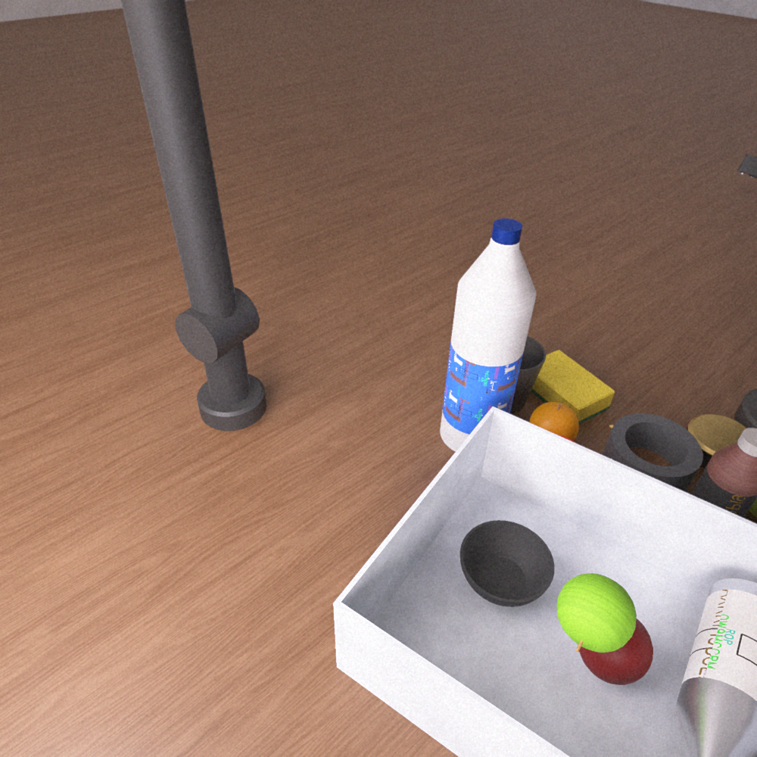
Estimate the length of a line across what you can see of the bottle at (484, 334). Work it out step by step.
Real size ≈ 8.4 cm
Edges: (453, 331), (525, 340)
Apparent size = √((525 - 453)² + (340 - 331)²) = 73 px
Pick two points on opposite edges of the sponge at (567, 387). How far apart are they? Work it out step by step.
Real size ≈ 10.3 cm
Edges: (541, 368), (601, 412)
Apparent size = √((601 - 541)² + (412 - 368)²) = 74 px
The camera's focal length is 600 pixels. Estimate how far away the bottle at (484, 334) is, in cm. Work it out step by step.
Distance = focal length · real size / apparent size = 600 · 8.4 / 73 = 69.0 cm
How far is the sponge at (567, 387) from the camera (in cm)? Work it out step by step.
Distance = focal length · real size / apparent size = 600 · 10.3 / 74 = 83.5 cm
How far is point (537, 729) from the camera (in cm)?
54.7
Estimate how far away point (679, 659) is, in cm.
59.8
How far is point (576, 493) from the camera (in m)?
0.692
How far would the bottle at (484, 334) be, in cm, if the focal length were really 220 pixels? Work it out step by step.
Distance = focal length · real size / apparent size = 220 · 8.4 / 73 = 25.3 cm
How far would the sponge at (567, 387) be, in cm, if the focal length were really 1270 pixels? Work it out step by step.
Distance = focal length · real size / apparent size = 1270 · 10.3 / 74 = 176.8 cm
